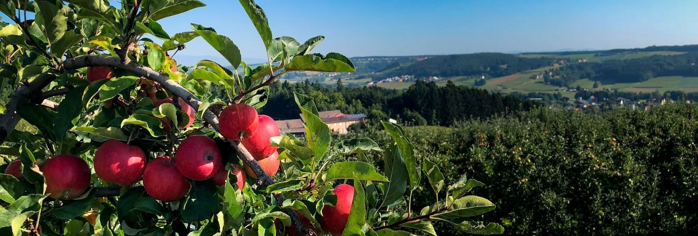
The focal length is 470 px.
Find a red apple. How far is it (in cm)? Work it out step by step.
Pixel: (119, 162)
Edges: (94, 156), (144, 169)
Size in pixels = sqrt((144 - 94)**2 + (169 - 156)**2) = 52 px
True size ~ 7.5 cm
Depth = focal length * true size / size in pixels = 470 * 7.5 / 52 = 67.8 cm
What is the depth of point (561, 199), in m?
0.934
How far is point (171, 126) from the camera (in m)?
0.684
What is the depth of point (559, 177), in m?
0.949
